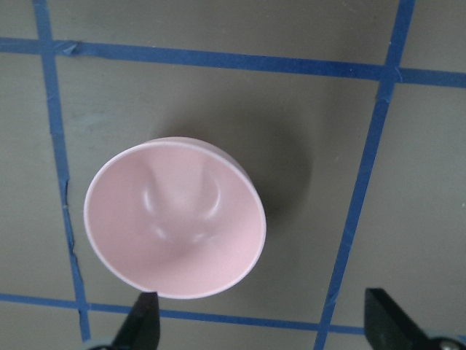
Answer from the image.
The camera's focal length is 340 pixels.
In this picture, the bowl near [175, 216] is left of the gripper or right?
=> left
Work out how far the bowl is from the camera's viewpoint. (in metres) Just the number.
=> 0.280
